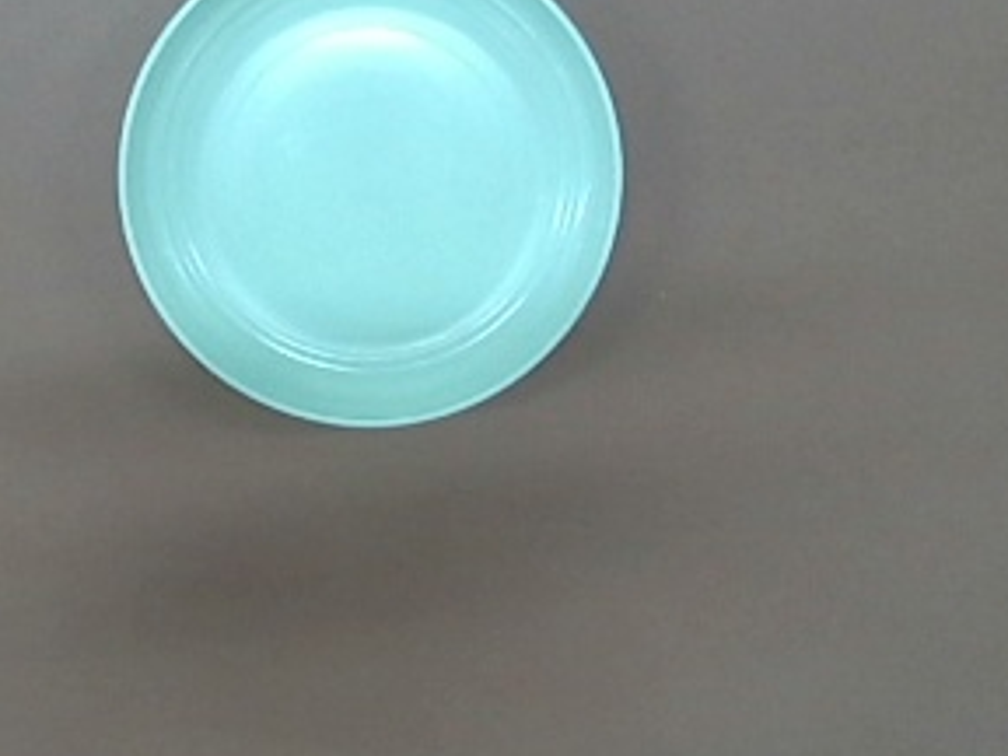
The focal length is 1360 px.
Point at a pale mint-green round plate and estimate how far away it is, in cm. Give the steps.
Location: (369, 127)
Edge pixels: (120, 175), (621, 175)
Apparent size = 621 - 120 = 501 px
Actual size ≈ 19.6 cm
Depth = focal length × actual size / apparent size = 1360 × 19.6 / 501 = 53.2 cm
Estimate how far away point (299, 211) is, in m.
0.552
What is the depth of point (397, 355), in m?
0.558
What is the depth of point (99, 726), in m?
0.605
